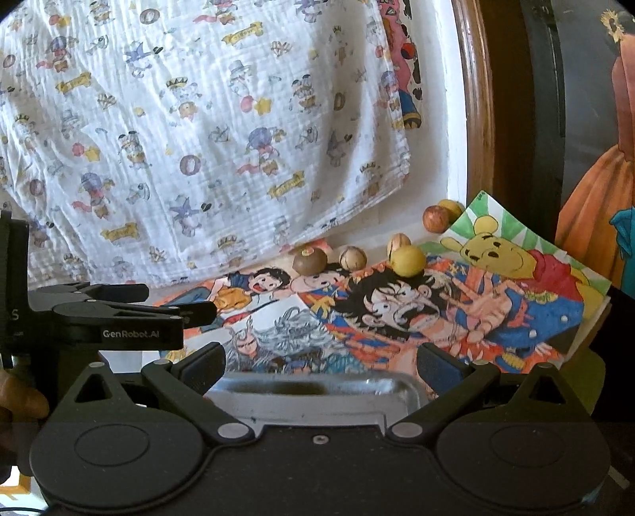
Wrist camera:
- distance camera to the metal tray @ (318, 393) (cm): 31.3
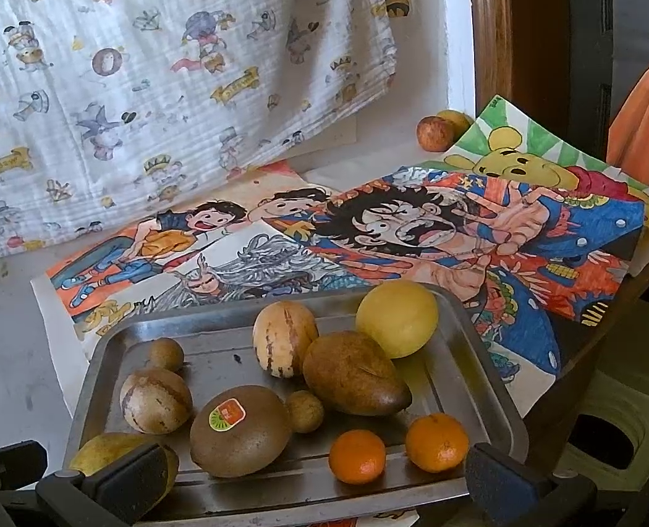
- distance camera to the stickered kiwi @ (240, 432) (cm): 24.3
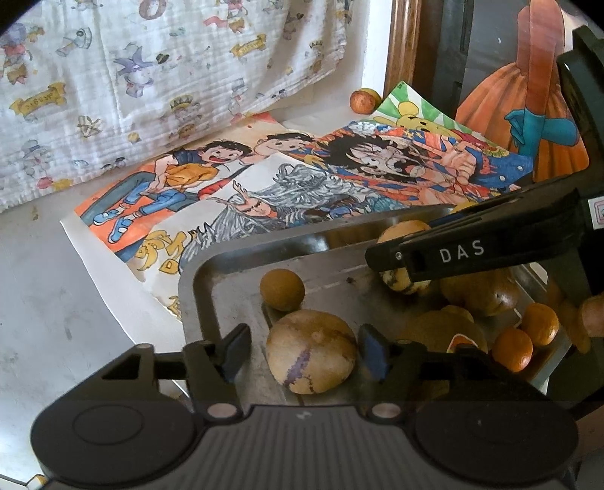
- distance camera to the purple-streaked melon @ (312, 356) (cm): 13.0
